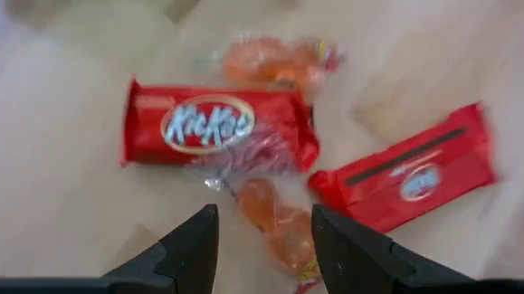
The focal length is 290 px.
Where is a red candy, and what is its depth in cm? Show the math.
Location: (393, 185)
Opposite edges: (394, 145), (425, 213)
Apparent span = sqrt((425 - 394)^2 + (213 - 145)^2) = 75 px
Actual span ≈ 3.1 cm
Depth = focal length * actual span / apparent span = 290 * 3.1 / 75 = 12.0 cm
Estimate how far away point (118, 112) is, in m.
0.126
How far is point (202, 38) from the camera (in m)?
0.135
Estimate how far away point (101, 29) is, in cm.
13.2
